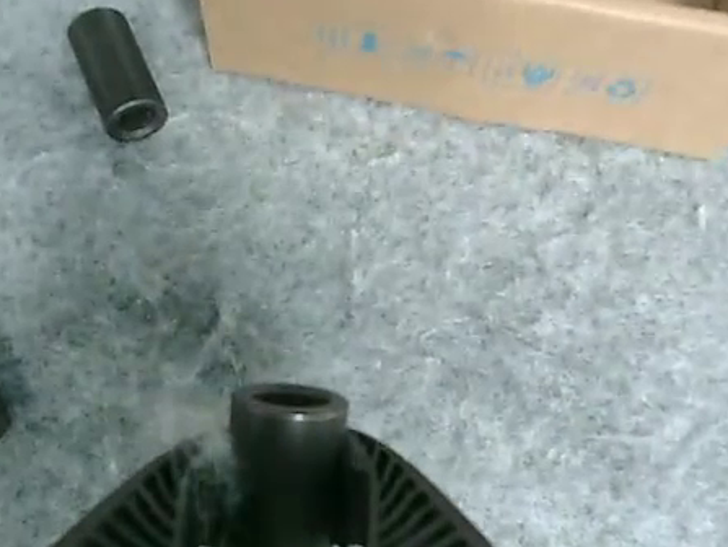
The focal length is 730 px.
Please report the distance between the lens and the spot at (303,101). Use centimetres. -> Approx. 22.1 cm.
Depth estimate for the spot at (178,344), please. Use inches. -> Approx. 7.5 in.
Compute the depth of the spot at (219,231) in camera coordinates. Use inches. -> Approx. 8.0 in.
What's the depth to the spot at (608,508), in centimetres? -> Approx. 18.4 cm.
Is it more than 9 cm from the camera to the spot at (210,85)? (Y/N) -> Y.
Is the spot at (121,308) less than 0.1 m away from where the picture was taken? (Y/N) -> N.
